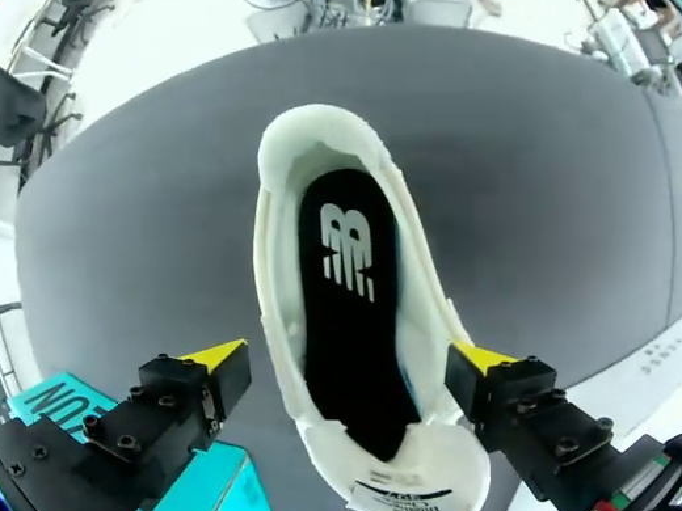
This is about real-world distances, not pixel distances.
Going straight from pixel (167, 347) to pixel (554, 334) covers 37.0 cm.
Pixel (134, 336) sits 23.3 cm from the camera.
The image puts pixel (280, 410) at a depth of 22.0 cm.
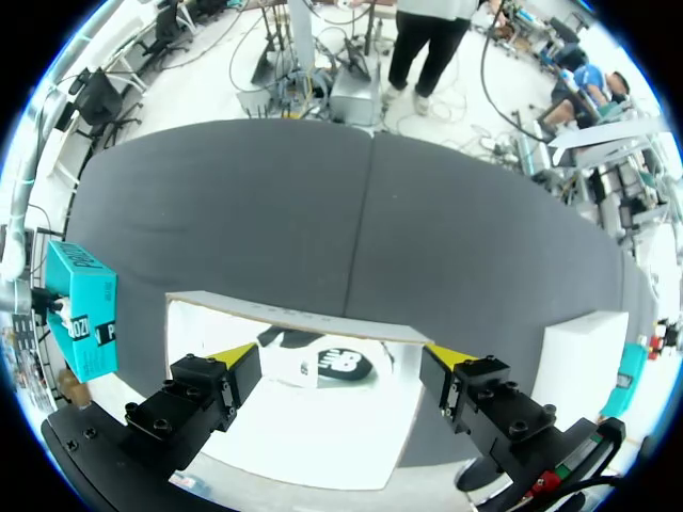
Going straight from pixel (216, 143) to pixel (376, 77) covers 98.1 cm.
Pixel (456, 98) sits 122.7 cm from the camera.
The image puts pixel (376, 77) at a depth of 87.9 cm.
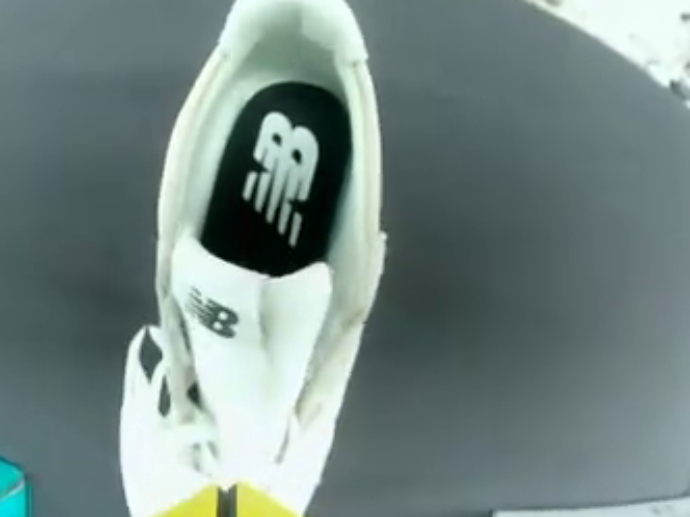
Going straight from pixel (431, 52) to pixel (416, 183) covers 9.3 cm.
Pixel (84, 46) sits 22.6 cm from the camera.
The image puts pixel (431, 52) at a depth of 26.2 cm.
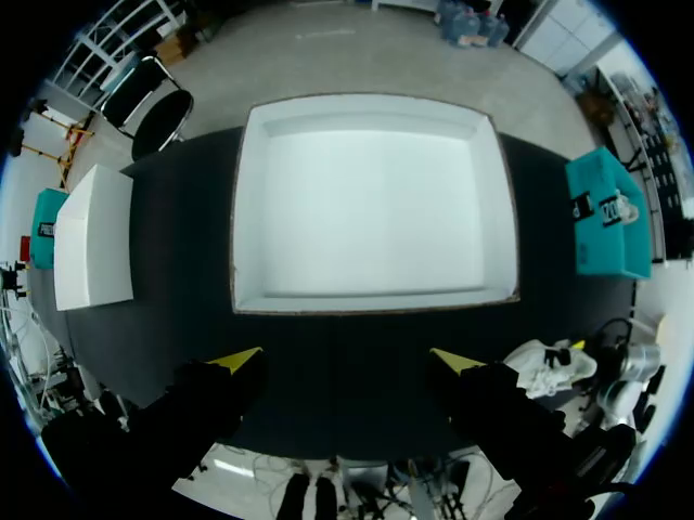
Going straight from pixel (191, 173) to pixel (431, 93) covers 97.2 cm.
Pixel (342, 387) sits 35.0 cm from the camera.
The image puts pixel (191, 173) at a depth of 35.2 cm.
